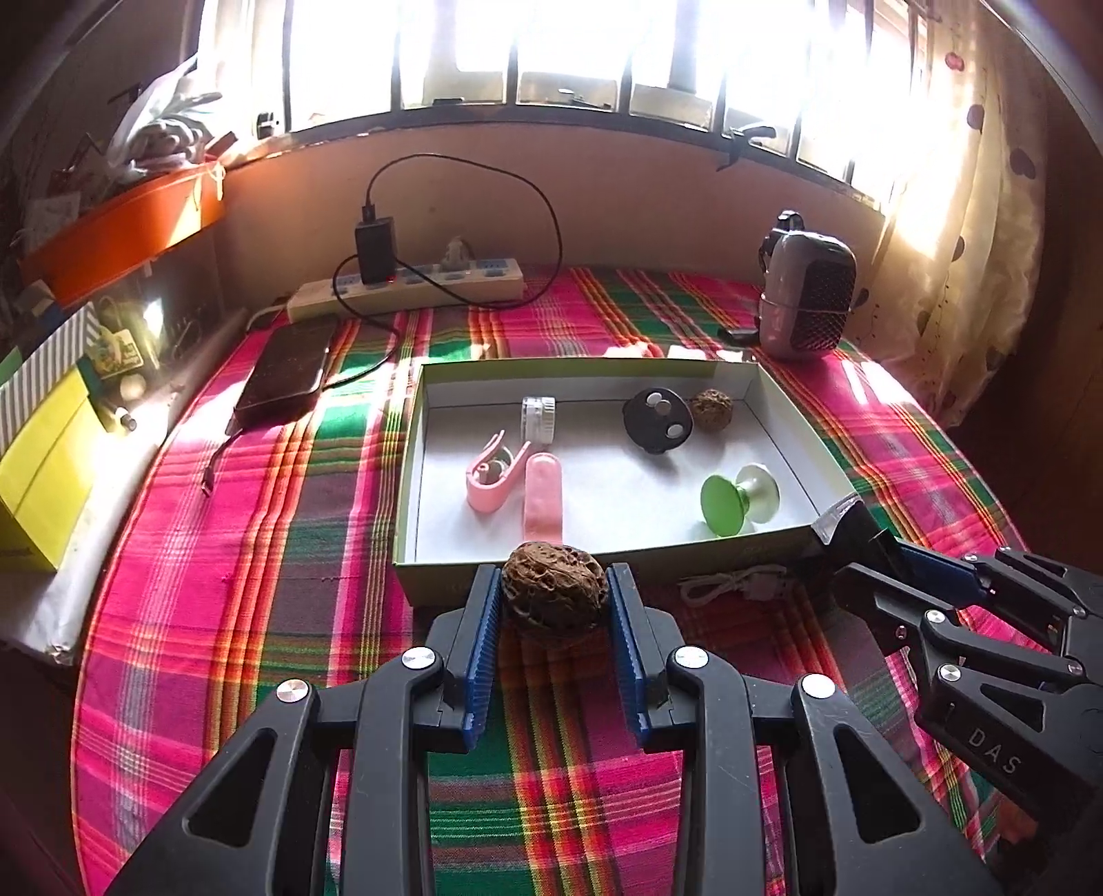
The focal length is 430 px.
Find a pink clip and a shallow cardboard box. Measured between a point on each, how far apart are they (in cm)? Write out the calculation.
Pink clip: at (496, 471), depth ≈ 22.3 cm
Shallow cardboard box: at (629, 505), depth ≈ 22.5 cm
Difference in the image plane ≈ 7.4 cm
Depth difference = 22.5 - 22.3 = 0.2 cm
Distance = sqrt(difference in the image plane^2 + depth difference^2) = sqrt(7.4^2 + 0.2^2) = 7.4 cm
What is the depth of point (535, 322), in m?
0.374
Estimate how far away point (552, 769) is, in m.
0.131
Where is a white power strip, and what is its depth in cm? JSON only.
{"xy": [491, 278], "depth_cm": 39.7}
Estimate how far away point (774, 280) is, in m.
0.325
